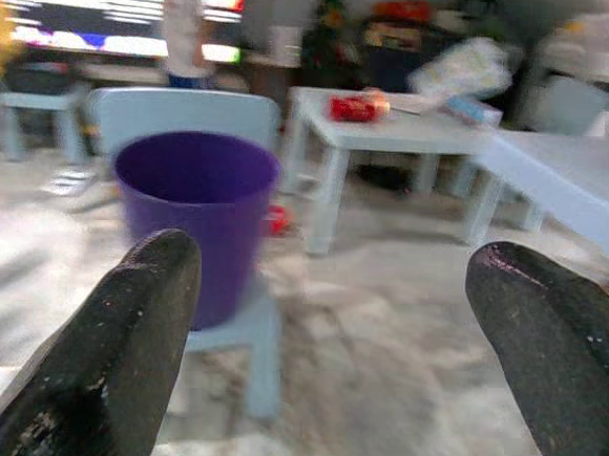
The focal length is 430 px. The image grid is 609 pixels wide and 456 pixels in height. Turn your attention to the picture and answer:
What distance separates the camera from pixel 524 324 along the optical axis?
8.1 cm

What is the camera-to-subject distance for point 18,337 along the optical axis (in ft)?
3.631

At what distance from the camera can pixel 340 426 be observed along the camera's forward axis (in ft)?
3.327

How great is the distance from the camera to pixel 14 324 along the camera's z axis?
1137 mm

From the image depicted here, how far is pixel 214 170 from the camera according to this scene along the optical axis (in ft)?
2.887

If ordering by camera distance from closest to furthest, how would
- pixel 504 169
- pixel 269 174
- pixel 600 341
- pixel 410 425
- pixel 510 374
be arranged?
1. pixel 600 341
2. pixel 510 374
3. pixel 504 169
4. pixel 269 174
5. pixel 410 425

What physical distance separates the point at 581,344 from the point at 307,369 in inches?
44.49

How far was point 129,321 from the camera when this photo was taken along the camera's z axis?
0.064 meters

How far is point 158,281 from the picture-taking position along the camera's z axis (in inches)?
2.89

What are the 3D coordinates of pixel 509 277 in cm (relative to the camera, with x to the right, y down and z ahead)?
(4.2, 1.0, 8.6)

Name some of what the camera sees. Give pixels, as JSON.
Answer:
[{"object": "bin", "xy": [198, 215]}]

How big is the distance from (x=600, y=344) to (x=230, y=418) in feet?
3.422

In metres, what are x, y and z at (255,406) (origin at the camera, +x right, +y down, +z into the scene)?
(-0.112, 0.407, 0.976)

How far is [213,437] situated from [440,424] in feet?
1.806

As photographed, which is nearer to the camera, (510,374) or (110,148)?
(510,374)

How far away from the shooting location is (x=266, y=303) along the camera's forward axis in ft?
2.996

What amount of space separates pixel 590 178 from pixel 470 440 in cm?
77.8

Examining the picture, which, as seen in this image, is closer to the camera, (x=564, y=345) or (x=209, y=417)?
(x=564, y=345)
